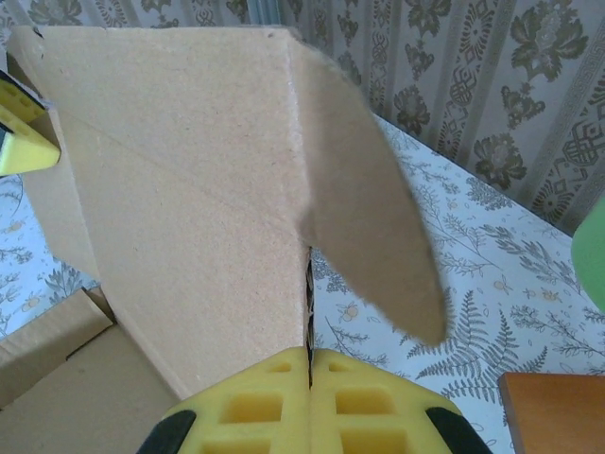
what is distance of the spot at pixel (65,427) to the camera
Tell me briefly.
It's 11.5 in away.
How far into the scene is the spot at pixel (308,416), counting from the camera? Tell me briefly.
Somewhere near 2.4 in.
What's the depth to the spot at pixel (535,249)? Tell me briefly.
14.5 in, roughly.
Could you figure out which of the spot at pixel (294,326) and the spot at pixel (524,162) is farther away? Tell me briefly.
My answer is the spot at pixel (524,162).
Is the spot at pixel (106,352) out past 6.6 in from the camera? Yes or no?
Yes.
camera to the spot at pixel (243,25) distance pls
Tell me briefly.
Close to 26.9 in.
